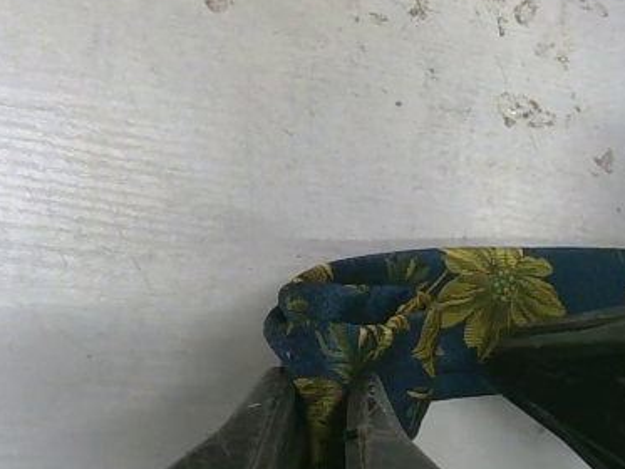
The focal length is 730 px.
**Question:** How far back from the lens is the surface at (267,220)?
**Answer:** About 7.9 inches.

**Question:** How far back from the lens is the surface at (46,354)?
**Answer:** About 7.1 inches.

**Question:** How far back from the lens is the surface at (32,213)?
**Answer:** About 7.1 inches.

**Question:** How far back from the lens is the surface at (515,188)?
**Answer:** About 9.0 inches.

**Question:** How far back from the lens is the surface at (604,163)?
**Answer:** About 9.5 inches.

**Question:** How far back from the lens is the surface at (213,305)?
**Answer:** About 7.6 inches.

